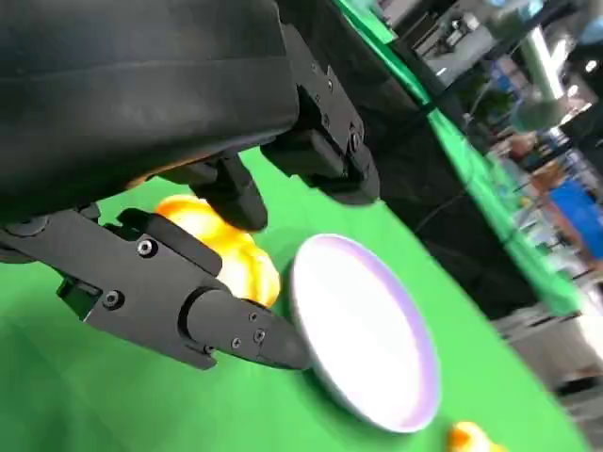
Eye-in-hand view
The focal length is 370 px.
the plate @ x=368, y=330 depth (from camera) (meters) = 0.387
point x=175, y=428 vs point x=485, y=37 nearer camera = point x=175, y=428
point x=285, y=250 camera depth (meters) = 0.374
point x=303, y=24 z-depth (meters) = 1.006
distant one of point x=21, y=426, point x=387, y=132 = point x=387, y=132
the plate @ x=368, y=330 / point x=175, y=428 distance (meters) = 0.228
